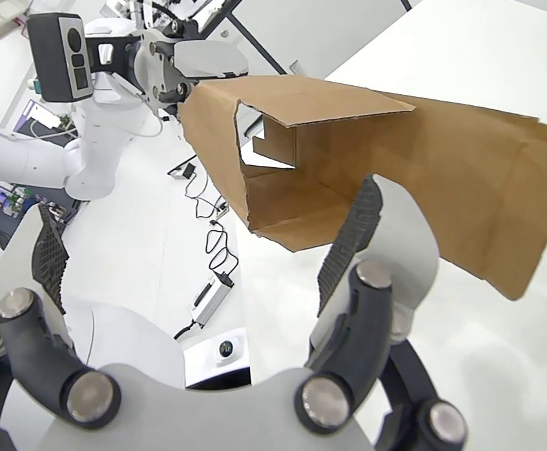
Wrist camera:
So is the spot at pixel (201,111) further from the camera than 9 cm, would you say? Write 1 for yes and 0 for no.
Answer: 1
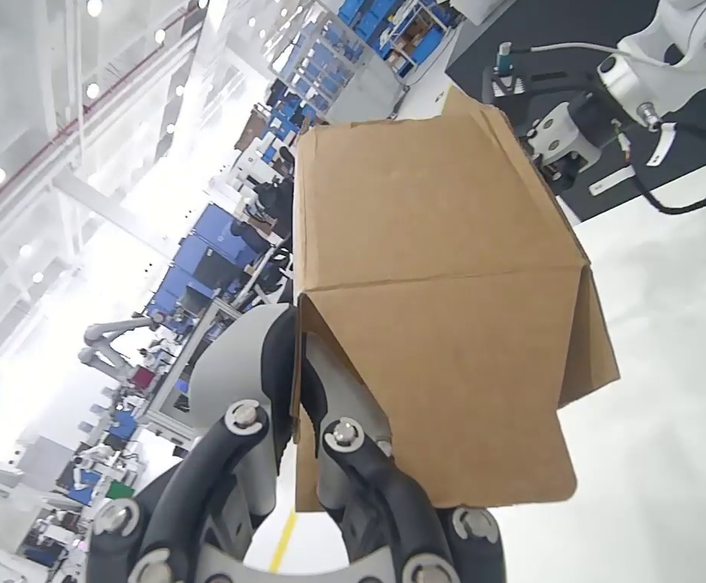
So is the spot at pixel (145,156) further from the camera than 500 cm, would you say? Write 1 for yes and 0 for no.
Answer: 1
